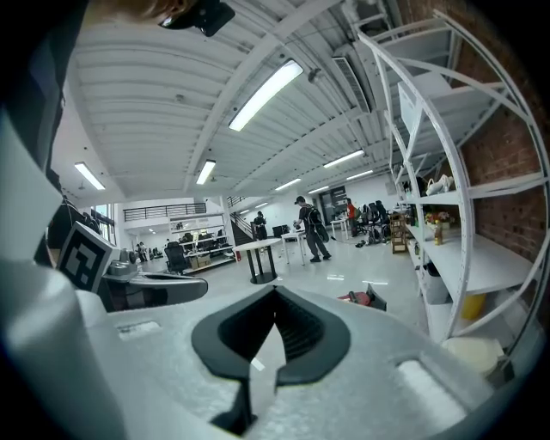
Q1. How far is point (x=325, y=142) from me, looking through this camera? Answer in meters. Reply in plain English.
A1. The depth of point (x=325, y=142) is 2.994 meters.

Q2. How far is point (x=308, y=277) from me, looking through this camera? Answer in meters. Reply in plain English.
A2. The depth of point (x=308, y=277) is 2.194 meters.

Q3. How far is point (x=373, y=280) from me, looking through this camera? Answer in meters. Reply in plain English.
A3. The depth of point (x=373, y=280) is 1.489 meters.

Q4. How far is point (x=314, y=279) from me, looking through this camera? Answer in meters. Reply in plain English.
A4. The depth of point (x=314, y=279) is 2.050 meters.

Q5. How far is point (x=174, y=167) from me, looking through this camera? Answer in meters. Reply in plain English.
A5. The depth of point (x=174, y=167) is 2.540 meters.

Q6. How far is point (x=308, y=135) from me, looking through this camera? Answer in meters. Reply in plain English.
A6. The depth of point (x=308, y=135) is 2.527 meters.

